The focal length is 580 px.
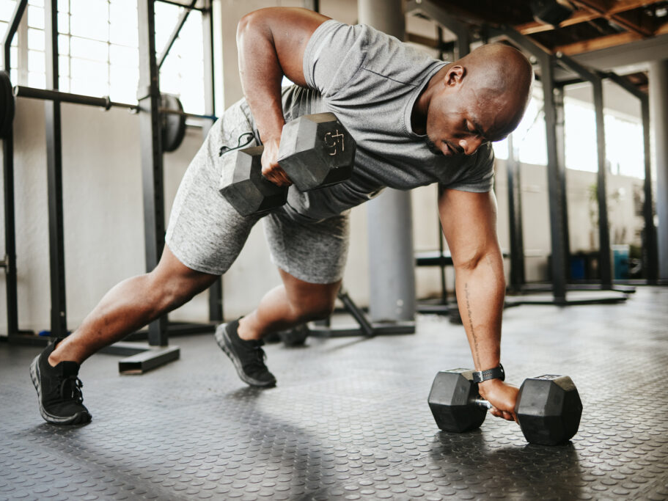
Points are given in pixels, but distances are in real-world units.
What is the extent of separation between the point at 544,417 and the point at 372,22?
2.99 meters

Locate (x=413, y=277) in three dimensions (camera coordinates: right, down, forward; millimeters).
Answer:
(501, 172, 3678)

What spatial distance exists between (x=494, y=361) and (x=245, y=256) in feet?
11.1

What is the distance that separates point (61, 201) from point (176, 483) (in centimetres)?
238

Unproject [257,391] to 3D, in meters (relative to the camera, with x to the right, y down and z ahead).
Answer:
(-0.23, 0.43, 1.80)

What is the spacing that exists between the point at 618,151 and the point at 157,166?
10.7 metres

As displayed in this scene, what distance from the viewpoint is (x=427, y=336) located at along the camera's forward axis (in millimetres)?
3108

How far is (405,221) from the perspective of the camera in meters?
3.63

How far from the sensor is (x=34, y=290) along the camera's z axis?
3.49 metres

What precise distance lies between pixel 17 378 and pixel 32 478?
1297mm

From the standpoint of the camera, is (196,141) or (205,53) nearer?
(205,53)

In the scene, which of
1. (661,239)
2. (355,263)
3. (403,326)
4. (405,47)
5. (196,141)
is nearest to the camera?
(405,47)

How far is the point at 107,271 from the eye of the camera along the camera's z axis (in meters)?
3.78

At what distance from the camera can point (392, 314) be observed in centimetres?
362

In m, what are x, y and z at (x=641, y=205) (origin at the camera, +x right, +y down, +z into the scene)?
(5.96, -0.88, 11.19)

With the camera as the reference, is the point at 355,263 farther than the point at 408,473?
Yes

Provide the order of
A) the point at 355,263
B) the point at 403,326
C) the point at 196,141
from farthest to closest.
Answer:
the point at 355,263, the point at 196,141, the point at 403,326

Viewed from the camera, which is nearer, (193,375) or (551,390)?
(551,390)

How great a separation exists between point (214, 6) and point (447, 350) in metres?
3.32

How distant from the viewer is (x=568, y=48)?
6.80 meters

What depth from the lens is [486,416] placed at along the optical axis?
1423 millimetres

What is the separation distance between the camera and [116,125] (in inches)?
151

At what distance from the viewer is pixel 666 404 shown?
4.64 feet
